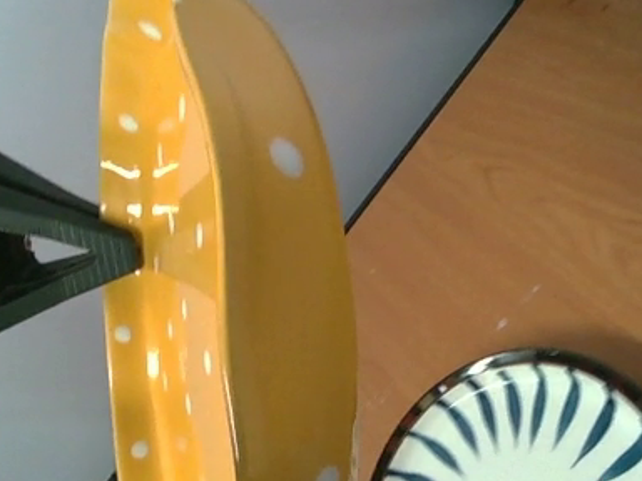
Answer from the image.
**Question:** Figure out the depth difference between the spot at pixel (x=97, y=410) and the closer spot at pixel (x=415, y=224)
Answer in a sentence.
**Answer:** The gap is 14.6cm.

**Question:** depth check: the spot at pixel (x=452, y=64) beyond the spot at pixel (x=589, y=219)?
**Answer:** yes

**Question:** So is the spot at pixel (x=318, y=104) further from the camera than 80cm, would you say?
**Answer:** no

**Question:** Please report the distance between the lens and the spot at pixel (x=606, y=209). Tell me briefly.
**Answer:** 44.5cm, roughly.

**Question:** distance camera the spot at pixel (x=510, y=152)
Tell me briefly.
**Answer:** Somewhere near 53.8cm.

